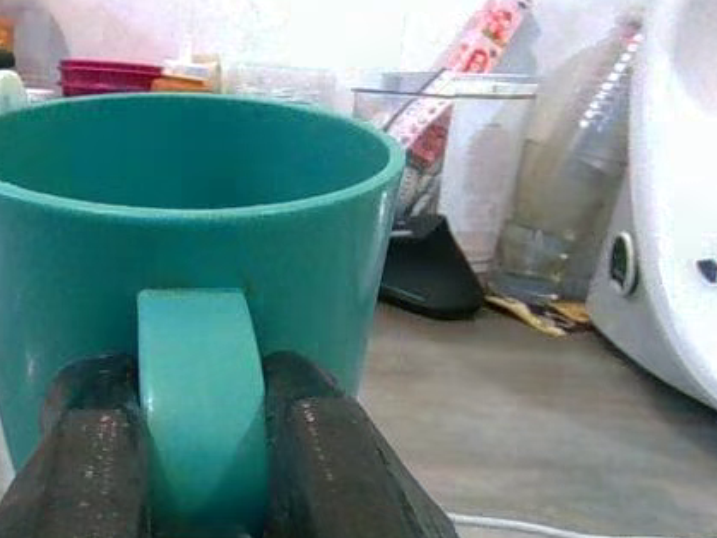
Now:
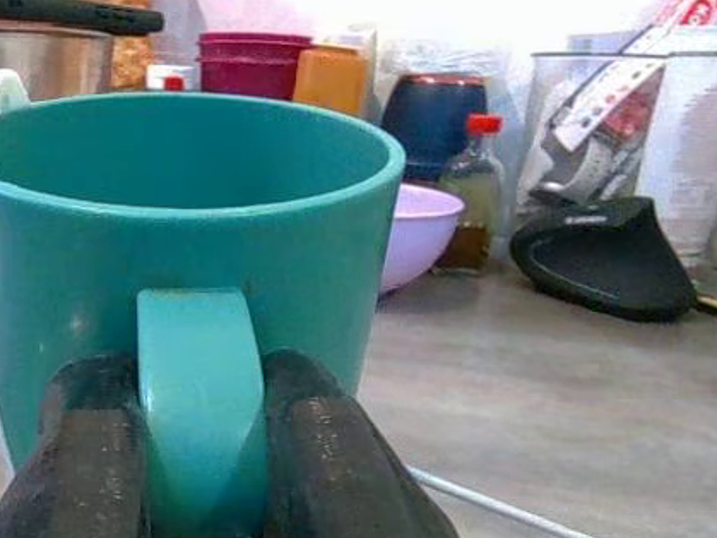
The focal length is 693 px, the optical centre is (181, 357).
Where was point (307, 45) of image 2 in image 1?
[158, 74]
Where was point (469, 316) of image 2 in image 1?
hidden
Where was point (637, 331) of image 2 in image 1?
[438, 328]
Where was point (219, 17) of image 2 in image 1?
[78, 44]
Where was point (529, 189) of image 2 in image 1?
hidden
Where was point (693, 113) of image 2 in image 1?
[476, 145]
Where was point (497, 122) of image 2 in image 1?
hidden
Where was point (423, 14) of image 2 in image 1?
[262, 49]
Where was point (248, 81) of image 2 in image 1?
hidden
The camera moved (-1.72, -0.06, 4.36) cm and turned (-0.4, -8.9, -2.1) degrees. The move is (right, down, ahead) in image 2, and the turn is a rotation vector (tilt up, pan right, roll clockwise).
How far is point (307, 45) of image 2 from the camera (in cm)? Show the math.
In image 1: (158, 74)
Lens distortion: small
With the camera's turn undone = (158, 74) rotated by (0.4, 8.9, 2.1) degrees = (277, 67)
Shift in x = 277 - 307 = -30 px
Pixels from centre = 277 - 181 = 96 px
Depth = (focal length * move right - pixels from centre * move ahead) / shift = (693 * (-1.72) - 96 * 4.36) / (-30) = (-1191.96 - 418.56) / (-30) = -1610.52 / (-30) = 53.7 cm
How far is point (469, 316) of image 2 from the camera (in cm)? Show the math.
In image 1: hidden, so can't triangulate
Estimated depth: about 43.4 cm
